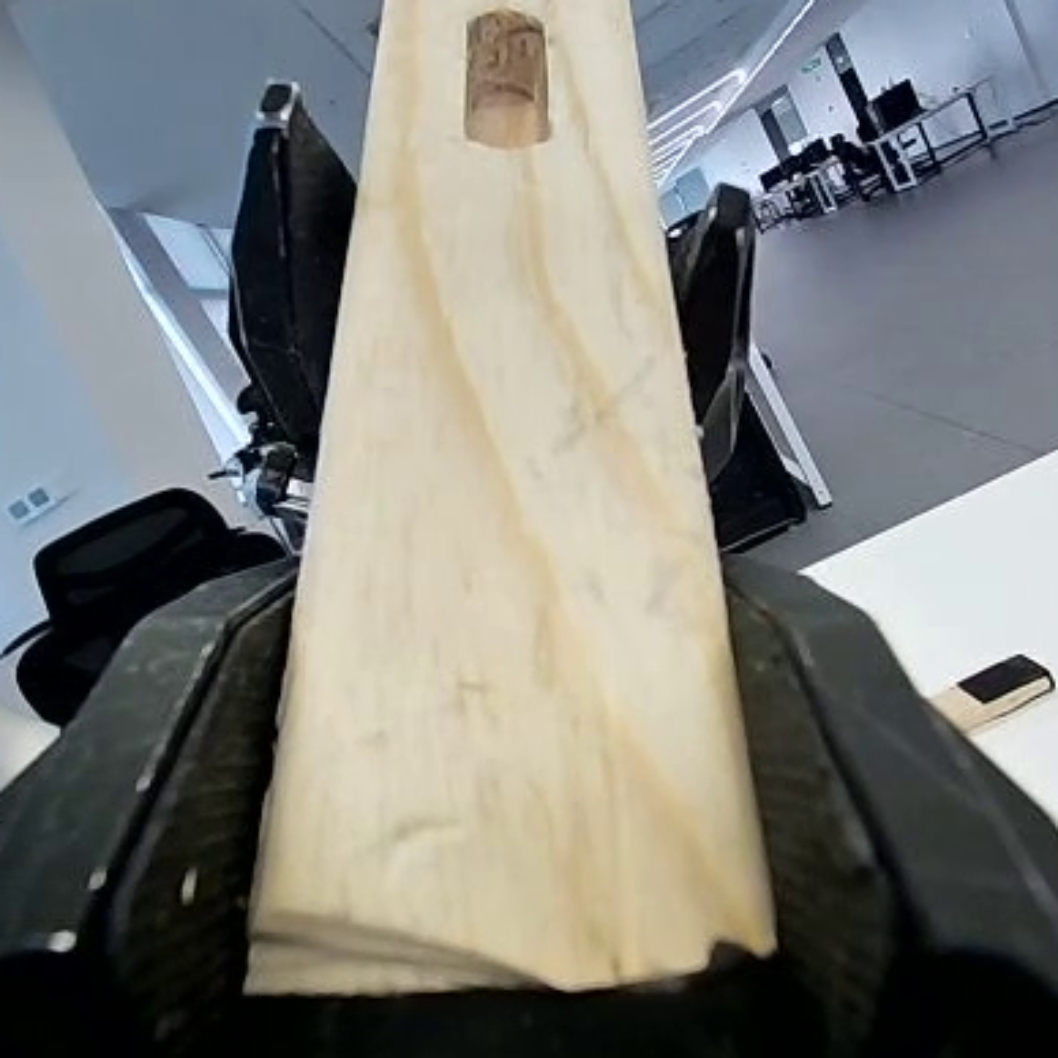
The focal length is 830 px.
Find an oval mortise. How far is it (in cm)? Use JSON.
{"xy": [503, 77], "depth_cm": 11.0}
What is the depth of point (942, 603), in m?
0.525
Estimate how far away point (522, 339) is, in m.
0.091
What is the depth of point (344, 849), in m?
0.066
